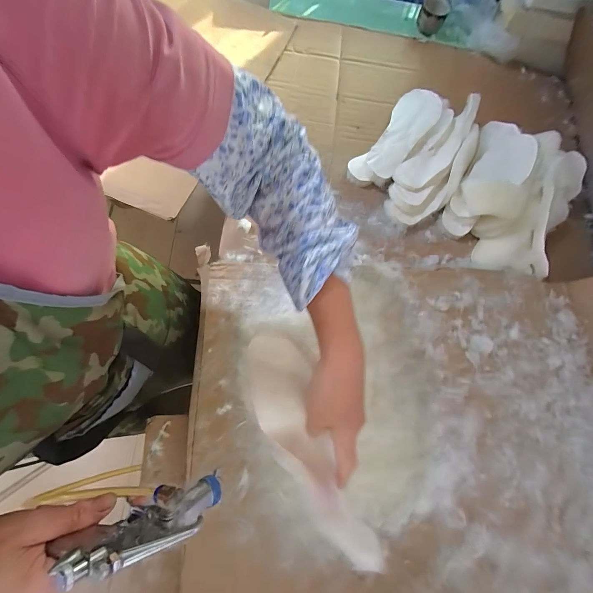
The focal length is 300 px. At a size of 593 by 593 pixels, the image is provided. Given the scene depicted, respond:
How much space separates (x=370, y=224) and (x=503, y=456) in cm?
41.2

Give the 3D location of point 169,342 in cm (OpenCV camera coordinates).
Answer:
(-20.8, 7.6, 48.7)

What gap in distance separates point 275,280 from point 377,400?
24.6 cm

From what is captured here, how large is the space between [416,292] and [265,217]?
0.988 ft

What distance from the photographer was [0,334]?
17.5 centimetres

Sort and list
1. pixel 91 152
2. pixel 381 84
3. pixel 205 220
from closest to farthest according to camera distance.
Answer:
pixel 91 152, pixel 381 84, pixel 205 220

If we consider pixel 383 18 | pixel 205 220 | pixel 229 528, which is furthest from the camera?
pixel 205 220

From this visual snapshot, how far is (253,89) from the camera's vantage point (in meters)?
0.225

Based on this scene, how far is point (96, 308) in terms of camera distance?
23.0 centimetres

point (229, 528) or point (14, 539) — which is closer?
point (14, 539)

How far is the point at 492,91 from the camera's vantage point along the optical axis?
25.30 inches

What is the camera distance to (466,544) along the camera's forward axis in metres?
0.394

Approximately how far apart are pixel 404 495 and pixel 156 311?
44.2 centimetres

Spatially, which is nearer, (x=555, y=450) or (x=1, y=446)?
(x=1, y=446)

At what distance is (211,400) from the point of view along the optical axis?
43.2 cm

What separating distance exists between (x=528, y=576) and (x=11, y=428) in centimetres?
60.3

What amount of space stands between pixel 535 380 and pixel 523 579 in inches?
10.12

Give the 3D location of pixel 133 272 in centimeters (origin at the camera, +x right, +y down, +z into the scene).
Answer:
(-22.0, -3.3, 40.2)

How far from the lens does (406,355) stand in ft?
1.501

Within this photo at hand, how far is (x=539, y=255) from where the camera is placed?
52.8cm

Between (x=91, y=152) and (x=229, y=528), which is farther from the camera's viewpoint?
(x=229, y=528)

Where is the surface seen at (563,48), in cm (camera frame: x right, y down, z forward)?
(59.0, -54.9, 65.7)

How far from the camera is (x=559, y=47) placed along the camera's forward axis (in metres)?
0.656
